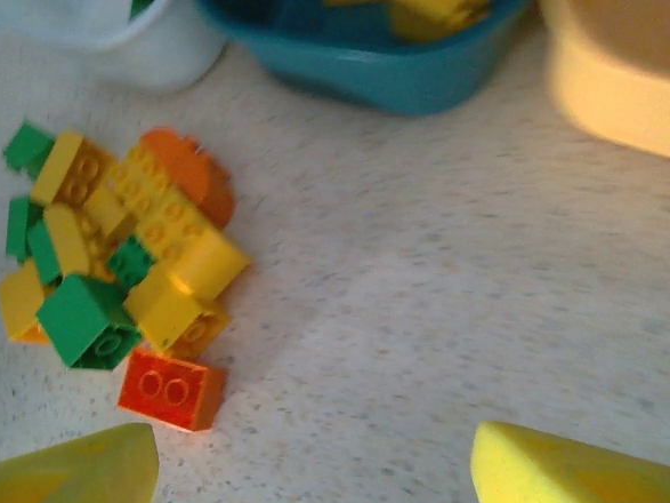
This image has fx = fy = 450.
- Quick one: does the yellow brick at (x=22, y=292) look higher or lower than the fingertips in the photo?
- In the photo, the yellow brick at (x=22, y=292) appears higher than the fingertips.
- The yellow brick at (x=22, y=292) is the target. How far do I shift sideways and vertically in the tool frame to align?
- You'd move 16.7 centimetres left and 4.9 centimetres down.
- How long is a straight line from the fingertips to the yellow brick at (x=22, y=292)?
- It measures 23.6 centimetres.
